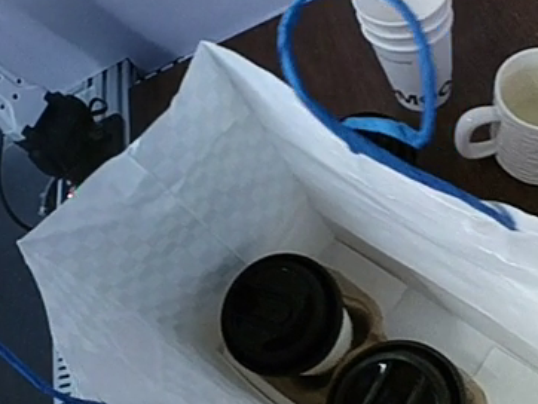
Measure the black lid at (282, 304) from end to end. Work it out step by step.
Actual span ~ 8.4 cm
Endpoints: (282, 254), (282, 375)
Apparent span = 375 - 254 = 121 px
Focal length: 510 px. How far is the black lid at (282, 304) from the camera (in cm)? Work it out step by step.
Distance from the camera = focal length * actual span / apparent span = 510 * 8.4 / 121 = 35.4 cm
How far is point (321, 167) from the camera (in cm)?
30.6
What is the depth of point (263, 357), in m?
0.321
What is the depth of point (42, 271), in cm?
24.2
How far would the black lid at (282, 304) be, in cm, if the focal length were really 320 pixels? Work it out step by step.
Distance from the camera = focal length * actual span / apparent span = 320 * 8.4 / 121 = 22.2 cm
